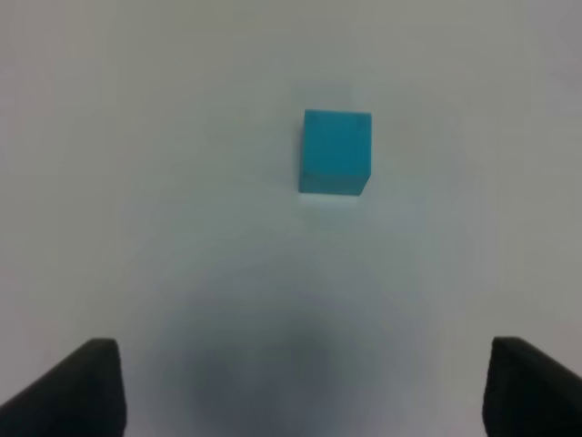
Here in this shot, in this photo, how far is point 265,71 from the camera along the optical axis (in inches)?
14.80

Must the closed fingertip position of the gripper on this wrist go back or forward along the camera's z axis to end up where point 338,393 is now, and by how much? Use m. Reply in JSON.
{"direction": "forward", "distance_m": 0.183}

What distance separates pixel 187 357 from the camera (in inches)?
12.18

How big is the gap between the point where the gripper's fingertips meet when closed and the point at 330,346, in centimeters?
19.6

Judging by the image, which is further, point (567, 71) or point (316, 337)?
point (567, 71)

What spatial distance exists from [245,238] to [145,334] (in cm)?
7.9

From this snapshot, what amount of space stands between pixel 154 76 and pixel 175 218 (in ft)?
0.340

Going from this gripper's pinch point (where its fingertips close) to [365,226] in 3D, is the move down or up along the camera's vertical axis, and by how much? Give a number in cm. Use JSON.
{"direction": "up", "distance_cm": 2.8}

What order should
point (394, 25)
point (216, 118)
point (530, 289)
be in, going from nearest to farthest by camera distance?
point (530, 289) → point (216, 118) → point (394, 25)

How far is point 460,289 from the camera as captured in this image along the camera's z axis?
328 mm

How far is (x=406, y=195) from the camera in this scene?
34.7 centimetres

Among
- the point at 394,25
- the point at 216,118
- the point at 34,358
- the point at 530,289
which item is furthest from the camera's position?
the point at 394,25

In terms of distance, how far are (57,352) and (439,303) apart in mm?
218

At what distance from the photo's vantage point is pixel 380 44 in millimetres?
387

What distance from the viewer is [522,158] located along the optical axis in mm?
358

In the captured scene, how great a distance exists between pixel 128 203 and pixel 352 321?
15.3 centimetres

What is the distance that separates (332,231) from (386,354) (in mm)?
79

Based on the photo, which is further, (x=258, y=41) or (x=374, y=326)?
(x=258, y=41)

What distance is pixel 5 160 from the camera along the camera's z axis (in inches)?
13.63

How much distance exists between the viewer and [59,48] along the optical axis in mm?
377

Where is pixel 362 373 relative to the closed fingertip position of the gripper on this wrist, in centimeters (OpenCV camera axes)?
(3.4, 5.5, 18.6)

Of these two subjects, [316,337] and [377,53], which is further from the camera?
[377,53]

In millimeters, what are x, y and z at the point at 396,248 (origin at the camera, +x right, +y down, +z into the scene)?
(61, 16, 335)

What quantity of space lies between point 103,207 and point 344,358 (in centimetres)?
17.0

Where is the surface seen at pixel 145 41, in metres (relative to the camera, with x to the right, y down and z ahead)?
(-0.103, -0.124, 0.381)

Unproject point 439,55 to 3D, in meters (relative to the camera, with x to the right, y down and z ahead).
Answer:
(0.099, -0.115, 0.385)

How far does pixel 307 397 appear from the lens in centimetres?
30.5
